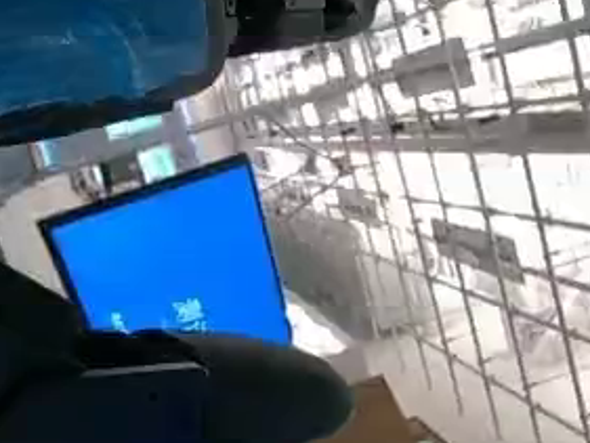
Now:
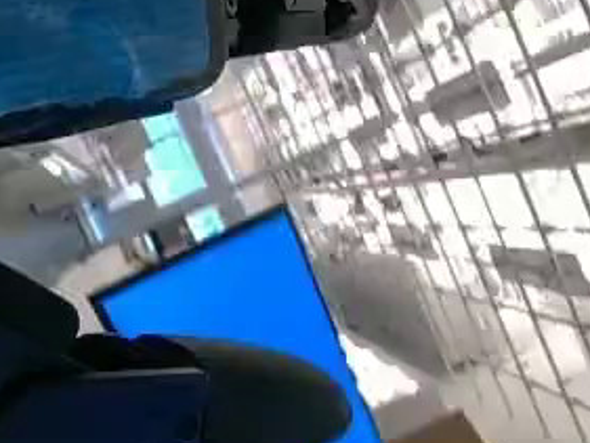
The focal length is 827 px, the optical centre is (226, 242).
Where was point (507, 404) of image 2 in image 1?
[427, 374]
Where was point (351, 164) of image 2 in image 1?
[309, 122]
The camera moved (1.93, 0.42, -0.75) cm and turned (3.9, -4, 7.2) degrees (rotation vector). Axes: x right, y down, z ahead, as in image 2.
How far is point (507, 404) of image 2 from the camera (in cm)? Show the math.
Match in image 1: (427, 374)
Lens distortion: small
Without the rotation = (427, 374) rotated by (-3.9, 4, -7.2) degrees = (511, 405)
Parallax in x = 511 - 507 = 4 px, too small to triangulate
Estimated depth ≈ 562.4 cm
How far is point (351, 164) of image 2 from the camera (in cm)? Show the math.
Match in image 1: (309, 122)
Lens distortion: small
Without the rotation = (309, 122) rotated by (-3.9, 4, -7.2) degrees = (355, 165)
Parallax in x = 355 - 351 = 4 px, too small to triangulate
Estimated depth ≈ 617.7 cm
